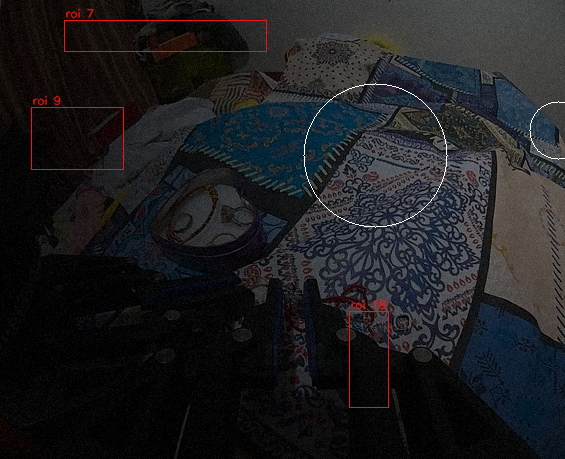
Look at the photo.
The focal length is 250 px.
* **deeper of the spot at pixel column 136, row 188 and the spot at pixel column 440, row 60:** The spot at pixel column 440, row 60
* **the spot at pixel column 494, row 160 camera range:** 17 cm
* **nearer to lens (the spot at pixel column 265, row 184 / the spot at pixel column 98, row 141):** The spot at pixel column 265, row 184
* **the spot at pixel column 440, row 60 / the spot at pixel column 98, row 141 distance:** 175 cm
